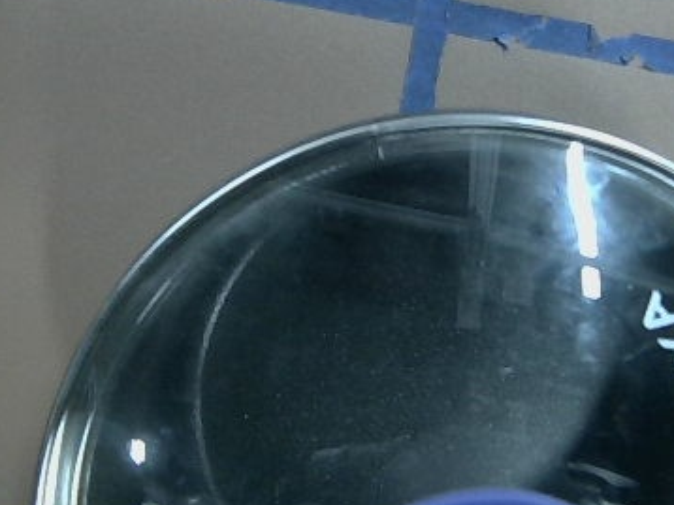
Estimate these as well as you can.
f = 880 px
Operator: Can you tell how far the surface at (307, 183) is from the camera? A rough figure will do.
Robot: 222 millimeters
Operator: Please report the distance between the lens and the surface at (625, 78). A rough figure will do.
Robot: 255 millimeters
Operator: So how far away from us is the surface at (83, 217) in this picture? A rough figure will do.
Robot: 271 millimeters
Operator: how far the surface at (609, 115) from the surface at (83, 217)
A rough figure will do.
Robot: 161 millimeters
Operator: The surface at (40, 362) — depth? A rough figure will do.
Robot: 277 millimeters
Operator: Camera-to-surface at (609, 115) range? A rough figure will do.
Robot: 256 millimeters
